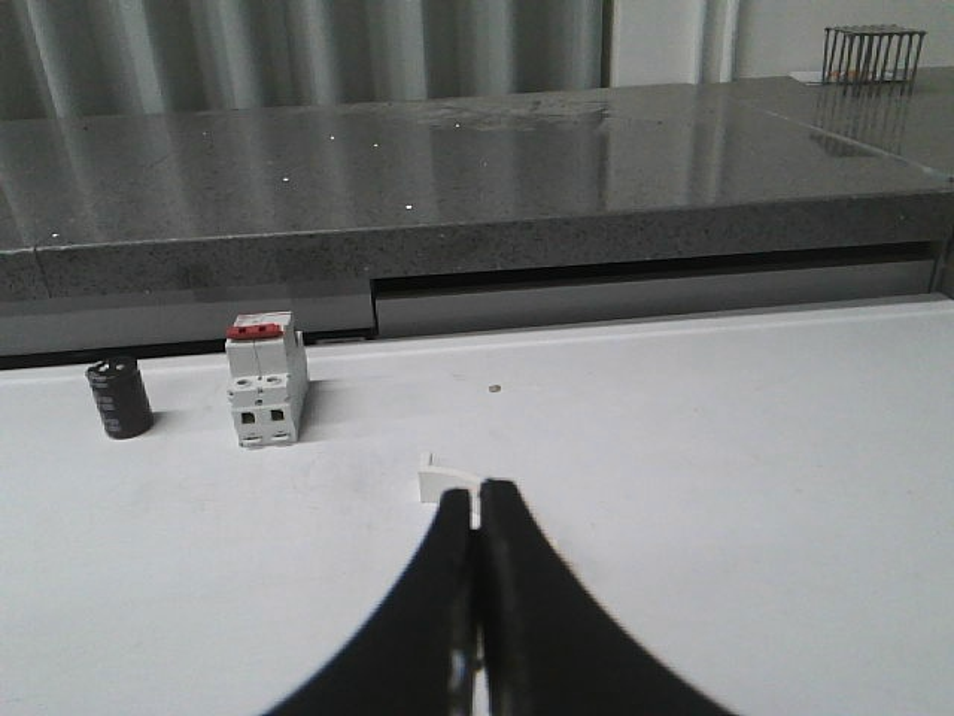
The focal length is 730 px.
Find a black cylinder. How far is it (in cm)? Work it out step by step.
Position in the image: (114, 379)
Edge pixels: (108, 360), (134, 436)
Span in the image = sqrt((134 - 108)^2 + (436 - 360)^2) = 80 px
Actual span: about 5.2 cm
Depth = focal length * actual span / span in the image = 730 * 5.2 / 80 = 47.5 cm
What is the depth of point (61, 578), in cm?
37.0
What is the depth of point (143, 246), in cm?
52.6
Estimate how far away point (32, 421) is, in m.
0.51
